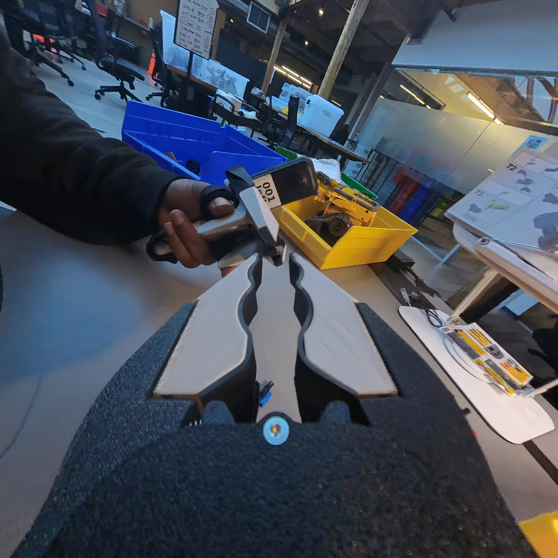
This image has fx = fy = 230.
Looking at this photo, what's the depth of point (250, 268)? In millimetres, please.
117 mm.

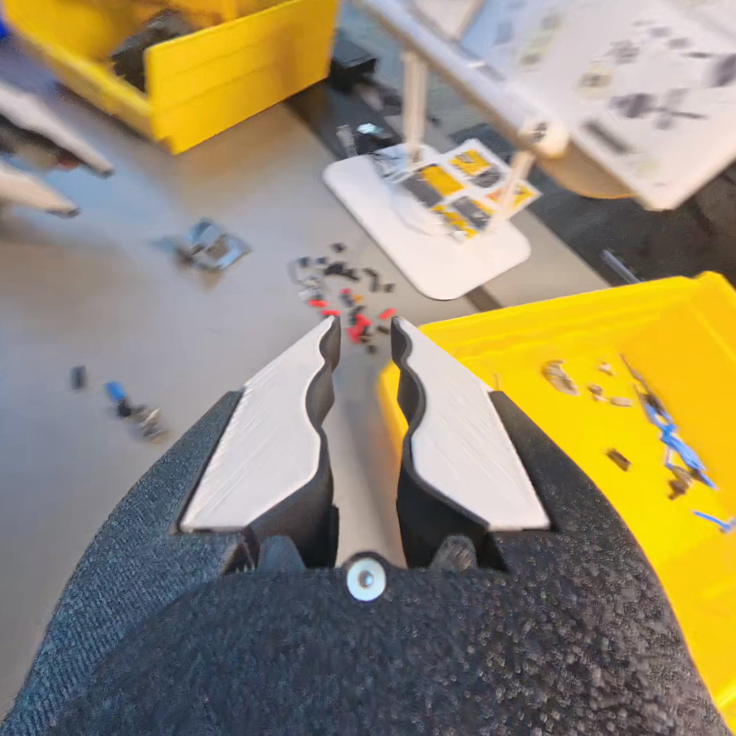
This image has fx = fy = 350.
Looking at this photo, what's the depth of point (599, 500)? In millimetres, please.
68 mm.

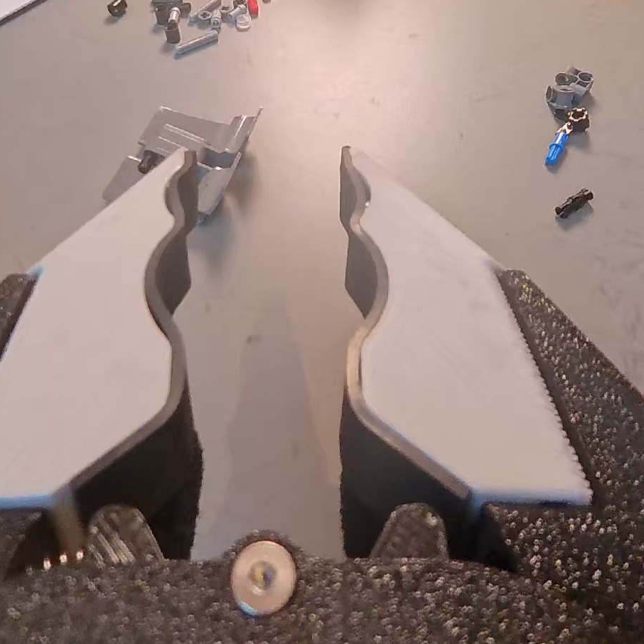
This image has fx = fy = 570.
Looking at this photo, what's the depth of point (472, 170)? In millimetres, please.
234 mm.

